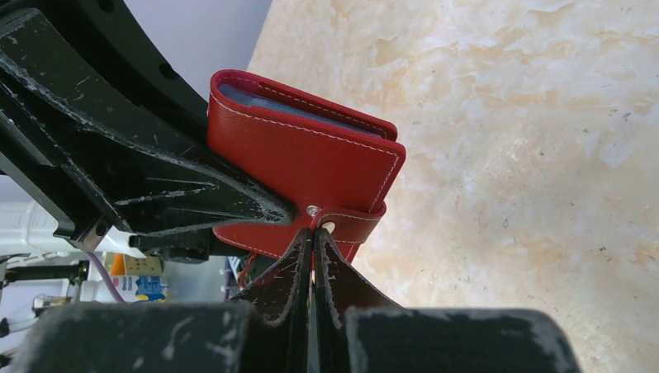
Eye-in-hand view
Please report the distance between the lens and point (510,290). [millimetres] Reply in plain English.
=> Point (510,290) lies at roughly 229 mm from the camera.
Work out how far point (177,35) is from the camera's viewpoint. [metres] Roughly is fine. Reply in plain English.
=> Point (177,35) lies at roughly 0.59 m from the camera.
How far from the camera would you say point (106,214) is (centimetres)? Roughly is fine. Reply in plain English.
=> The range from the camera to point (106,214) is 16 cm.
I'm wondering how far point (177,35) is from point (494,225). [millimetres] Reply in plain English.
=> distance from point (494,225) to point (177,35) is roughly 580 mm
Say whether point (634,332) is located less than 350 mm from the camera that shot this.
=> yes
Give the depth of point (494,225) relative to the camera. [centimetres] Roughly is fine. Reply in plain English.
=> The camera is separated from point (494,225) by 24 cm.
